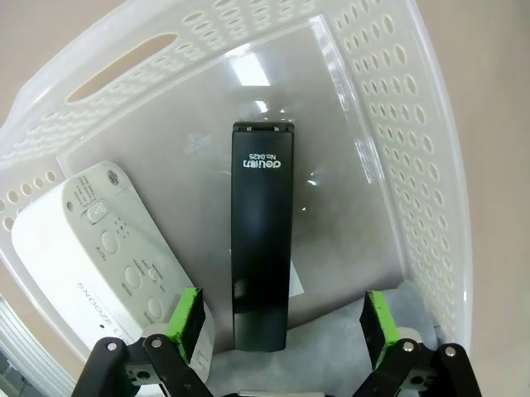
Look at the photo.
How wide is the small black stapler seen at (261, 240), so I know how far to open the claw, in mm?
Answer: 29 millimetres
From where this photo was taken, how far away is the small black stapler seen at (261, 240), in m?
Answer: 0.143 metres
